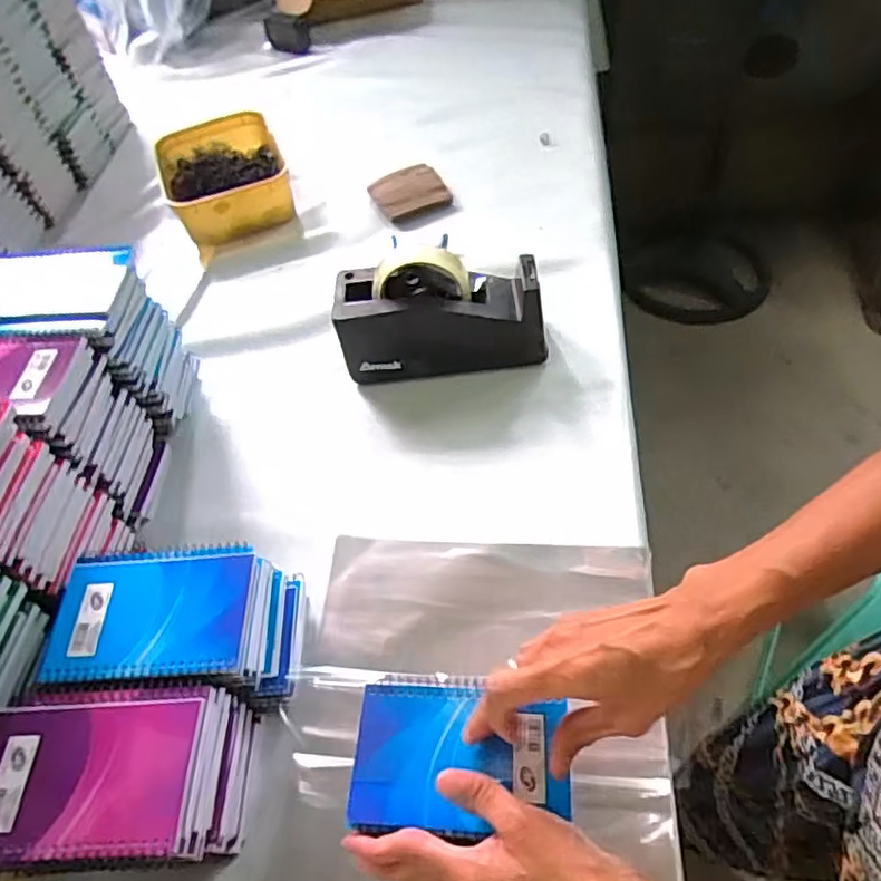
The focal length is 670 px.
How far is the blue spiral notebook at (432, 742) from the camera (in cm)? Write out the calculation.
Opposite edges: (349, 785), (571, 786)
True span ≈ 13.7 cm
Span in pixels = sqrt((571 - 349)^2 + (786 - 785)^2) = 222 px
Distance = focal length * true span / span in pixels = 670 * 13.7 / 222 = 41.3 cm
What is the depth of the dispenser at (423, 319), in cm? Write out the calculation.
Opposite edges: (334, 330), (541, 307)
True span ≈ 20.7 cm
Span in pixels = sqrt((541 - 334)^2 + (330 - 307)^2) = 208 px
Distance = focal length * true span / span in pixels = 670 * 20.7 / 208 = 66.7 cm
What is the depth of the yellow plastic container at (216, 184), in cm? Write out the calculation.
Opposite edges: (203, 122), (252, 236)
True span ≈ 17.0 cm
Span in pixels = sqrt((252 - 203)^2 + (236 - 122)^2) = 124 px
Distance = focal length * true span / span in pixels = 670 * 17.0 / 124 = 91.9 cm
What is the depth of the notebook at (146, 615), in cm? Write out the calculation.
Opposite edges: (37, 682), (252, 551)
True span ≈ 17.0 cm
Span in pixels = sqrt((252 - 37)^2 + (682 - 551)^2) = 252 px
Distance = focal length * true span / span in pixels = 670 * 17.0 / 252 = 45.2 cm
